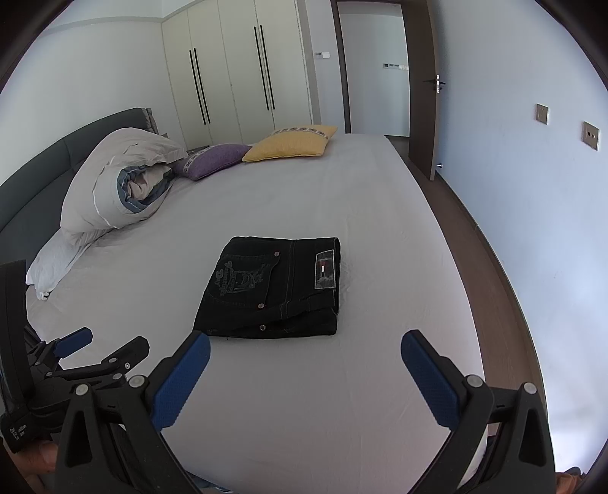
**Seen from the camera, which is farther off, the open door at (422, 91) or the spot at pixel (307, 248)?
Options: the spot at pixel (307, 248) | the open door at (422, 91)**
the open door at (422, 91)

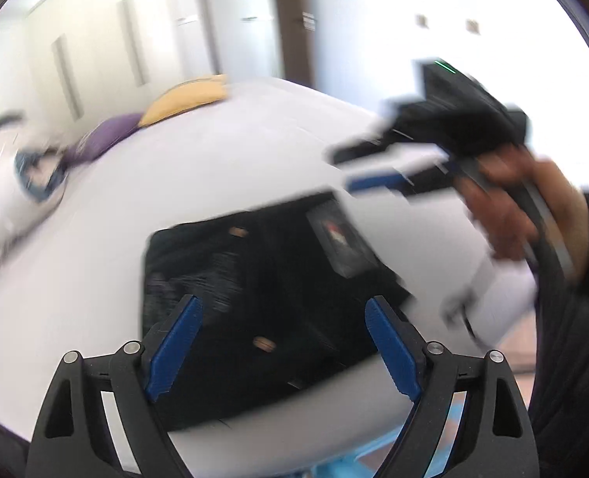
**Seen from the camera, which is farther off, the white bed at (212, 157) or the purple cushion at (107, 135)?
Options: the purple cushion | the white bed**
the purple cushion

